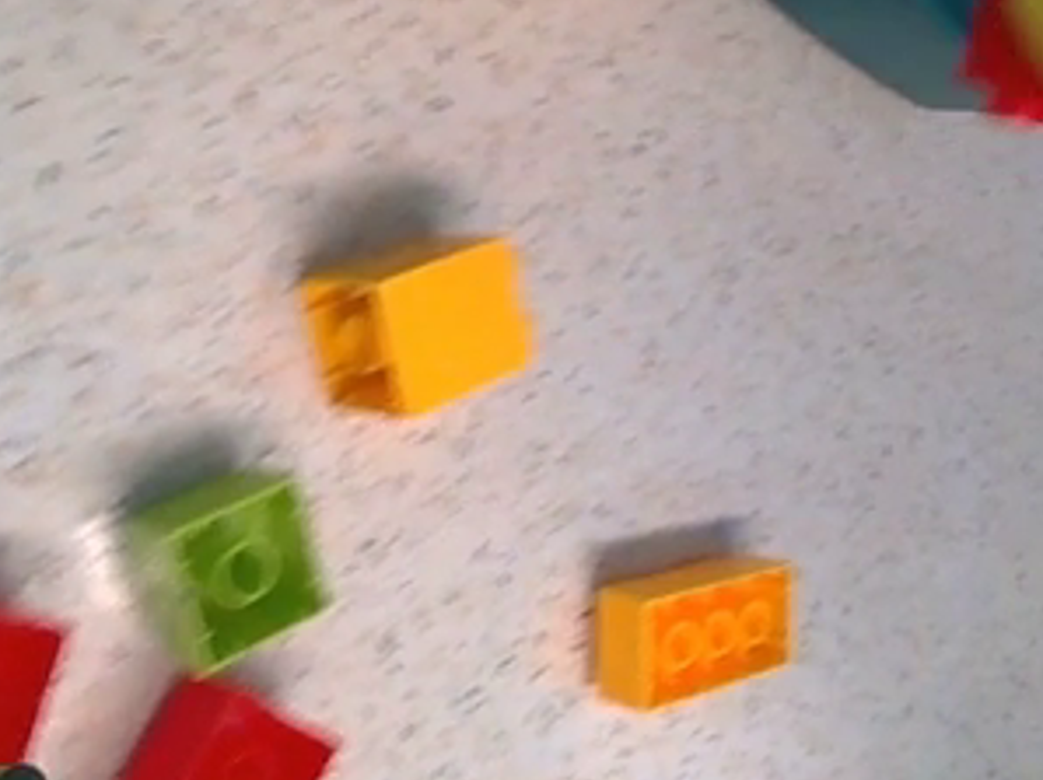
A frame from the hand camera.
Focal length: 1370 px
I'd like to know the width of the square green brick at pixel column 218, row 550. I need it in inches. 1.3 inches
